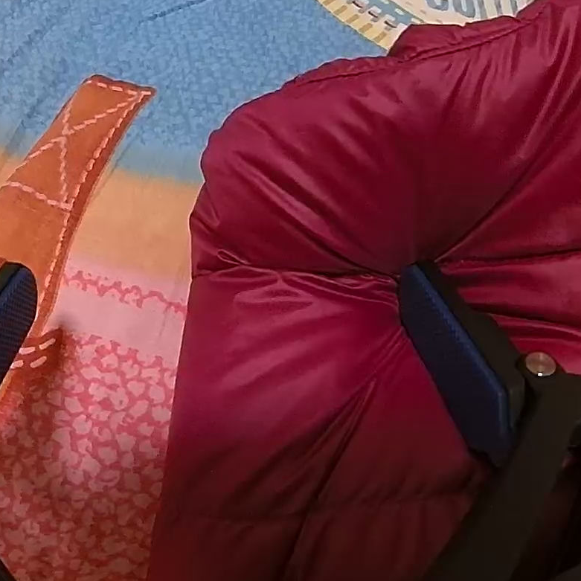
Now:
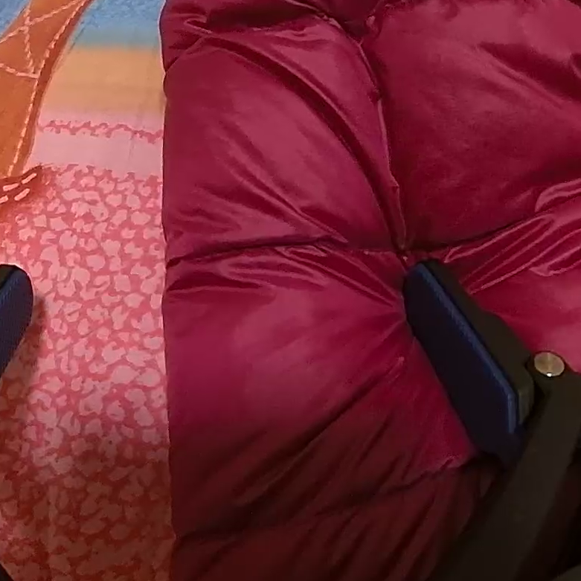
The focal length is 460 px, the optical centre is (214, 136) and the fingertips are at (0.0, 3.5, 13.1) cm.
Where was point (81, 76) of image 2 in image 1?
[118, 215]
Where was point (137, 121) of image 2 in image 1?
[174, 290]
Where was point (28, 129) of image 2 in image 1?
[53, 277]
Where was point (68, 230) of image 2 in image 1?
[82, 414]
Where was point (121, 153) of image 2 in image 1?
[151, 330]
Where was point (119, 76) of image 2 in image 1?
[160, 222]
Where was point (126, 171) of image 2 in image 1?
[153, 354]
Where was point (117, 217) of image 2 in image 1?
[137, 409]
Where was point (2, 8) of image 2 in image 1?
[44, 99]
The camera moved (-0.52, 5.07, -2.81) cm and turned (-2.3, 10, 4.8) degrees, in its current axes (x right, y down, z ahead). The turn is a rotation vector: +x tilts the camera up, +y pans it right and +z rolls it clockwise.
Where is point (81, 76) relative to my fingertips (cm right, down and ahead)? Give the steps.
Match in image 1: (118, 215)
Lens distortion: small
With the camera's turn undone = (118, 215) rotated by (2.3, -10, -4.8) degrees = (38, 211)
Parallax in y = 211 - 76 = 135 px
Pixels from centre = 211 - 136 = 75 px
Depth = (focal length × move down - pixels from centre × move ahead) / parallax = (460 × 5.07 - 75 × (-2.81)) / 135 = (2332.2 - (-210.75)) / 135 = 2542.95 / 135 = 18.8 cm
Right of the camera ≈ -5.7 cm
Down from the camera ≈ -2.5 cm
From the fingertips = (right, down, depth) - fingertips = (-5.7, -2.5, 18.8) - (0.0, 3.5, 13.1) = (-5.7, -6.0, 5.7) cm
Would the fingertips close on that exact spot? no
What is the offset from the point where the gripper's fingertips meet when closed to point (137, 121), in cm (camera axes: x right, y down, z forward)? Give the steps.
Match in image 1: (174, 290)
Lens distortion: small
With the camera's turn undone = (174, 290) rotated by (2.3, -10, -4.8) degrees = (105, 280)
Parallax in y = 280 - 121 = 159 px
Pixels from centre = 280 - 136 = 144 px
Depth = (focal length × move down - pixels from centre × move ahead) / parallax = (460 × 5.07 - 144 × (-2.81)) / 159 = (2332.2 - (-404.64)) / 159 = 2736.84 / 159 = 17.2 cm
Right of the camera = (x - centre x) × depth / focal length = (137 - 214) × 17.2 / 460 = -2.9 cm
Down from the camera = (y - centre y) × depth / focal length = (121 - 136) × 17.2 / 460 = -0.6 cm
From the fingertips = (right, down, depth) - fingertips = (-2.9, -0.6, 17.2) - (0.0, 3.5, 13.1) = (-2.9, -4.1, 4.1) cm
Would the fingertips close on that exact spot? no
